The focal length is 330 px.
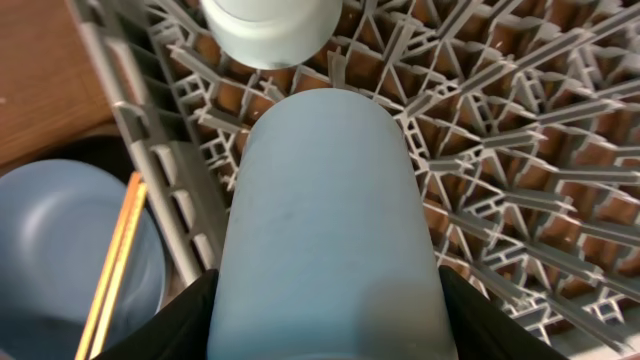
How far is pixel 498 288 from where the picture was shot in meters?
0.282

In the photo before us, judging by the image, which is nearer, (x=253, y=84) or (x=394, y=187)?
(x=394, y=187)

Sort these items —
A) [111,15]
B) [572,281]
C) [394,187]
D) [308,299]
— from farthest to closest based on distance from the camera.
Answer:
1. [572,281]
2. [111,15]
3. [394,187]
4. [308,299]

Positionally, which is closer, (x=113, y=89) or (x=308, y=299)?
(x=308, y=299)

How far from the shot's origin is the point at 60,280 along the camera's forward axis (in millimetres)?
342

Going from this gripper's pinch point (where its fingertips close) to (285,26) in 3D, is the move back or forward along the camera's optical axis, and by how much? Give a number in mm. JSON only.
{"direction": "forward", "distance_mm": 137}

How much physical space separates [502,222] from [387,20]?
212 mm

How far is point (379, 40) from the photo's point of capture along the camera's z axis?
11.76 inches

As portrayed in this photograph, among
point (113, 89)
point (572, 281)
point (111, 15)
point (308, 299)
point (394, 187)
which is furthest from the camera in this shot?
point (572, 281)

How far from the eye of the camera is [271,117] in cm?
11.3

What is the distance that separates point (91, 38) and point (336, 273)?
266 mm

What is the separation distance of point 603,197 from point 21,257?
22.08 inches

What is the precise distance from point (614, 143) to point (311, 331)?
34.7 centimetres

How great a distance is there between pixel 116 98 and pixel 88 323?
200mm

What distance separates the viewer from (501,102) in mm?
288

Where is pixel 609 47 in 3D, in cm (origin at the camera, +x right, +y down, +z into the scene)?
(25.5, -11.4, 28.0)

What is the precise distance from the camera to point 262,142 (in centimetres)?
10.6

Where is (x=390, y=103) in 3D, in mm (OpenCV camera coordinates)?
(66, -68, 293)

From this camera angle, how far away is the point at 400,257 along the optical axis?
7.7 cm

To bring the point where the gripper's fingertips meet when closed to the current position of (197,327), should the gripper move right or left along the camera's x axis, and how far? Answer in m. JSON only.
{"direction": "left", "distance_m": 0.030}

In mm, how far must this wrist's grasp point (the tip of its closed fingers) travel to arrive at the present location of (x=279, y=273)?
29

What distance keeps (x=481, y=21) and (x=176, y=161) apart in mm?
301

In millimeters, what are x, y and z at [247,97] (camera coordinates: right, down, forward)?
(-66, -76, 307)

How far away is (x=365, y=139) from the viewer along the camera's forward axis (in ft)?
0.324

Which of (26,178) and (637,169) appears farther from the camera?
(26,178)

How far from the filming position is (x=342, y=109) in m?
0.105

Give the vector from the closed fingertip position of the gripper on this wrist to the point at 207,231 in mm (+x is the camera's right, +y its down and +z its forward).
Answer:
(-92, 10, 179)
